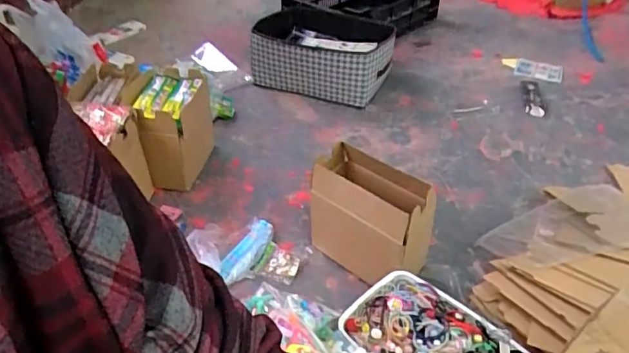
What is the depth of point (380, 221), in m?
0.940
